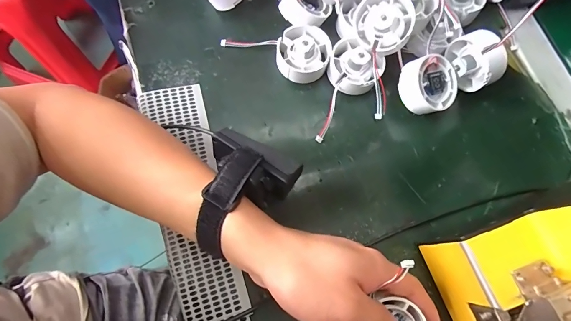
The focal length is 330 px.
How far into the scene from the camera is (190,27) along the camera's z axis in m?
0.361

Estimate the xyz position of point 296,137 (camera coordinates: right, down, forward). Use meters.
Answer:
(0.011, -0.022, 0.321)

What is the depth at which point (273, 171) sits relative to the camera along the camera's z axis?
0.242 meters

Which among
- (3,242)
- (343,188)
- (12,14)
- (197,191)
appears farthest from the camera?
(3,242)

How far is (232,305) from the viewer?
0.265 meters

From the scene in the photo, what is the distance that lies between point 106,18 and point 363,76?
0.708m

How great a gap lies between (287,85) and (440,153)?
0.166 meters

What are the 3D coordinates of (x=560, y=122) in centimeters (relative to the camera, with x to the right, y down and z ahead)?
(27.9, -3.9, 33.4)

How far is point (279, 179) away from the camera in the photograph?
0.794ft

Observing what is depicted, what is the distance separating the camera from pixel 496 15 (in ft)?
1.252

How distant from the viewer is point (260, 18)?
0.372 m

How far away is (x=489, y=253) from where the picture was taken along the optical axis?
0.221m

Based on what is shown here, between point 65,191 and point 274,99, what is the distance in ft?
3.436

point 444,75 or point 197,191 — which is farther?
point 444,75

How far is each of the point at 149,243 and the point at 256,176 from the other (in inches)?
37.18

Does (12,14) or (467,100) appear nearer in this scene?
(467,100)

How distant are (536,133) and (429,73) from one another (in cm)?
13.0

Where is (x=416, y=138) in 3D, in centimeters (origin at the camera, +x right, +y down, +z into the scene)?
(13.1, -2.2, 32.8)

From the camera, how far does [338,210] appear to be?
0.986ft

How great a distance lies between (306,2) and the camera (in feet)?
1.099

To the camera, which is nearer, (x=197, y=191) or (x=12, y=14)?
(x=197, y=191)

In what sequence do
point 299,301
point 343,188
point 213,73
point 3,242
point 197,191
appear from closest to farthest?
1. point 299,301
2. point 197,191
3. point 343,188
4. point 213,73
5. point 3,242

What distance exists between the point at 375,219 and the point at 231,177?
0.147 meters
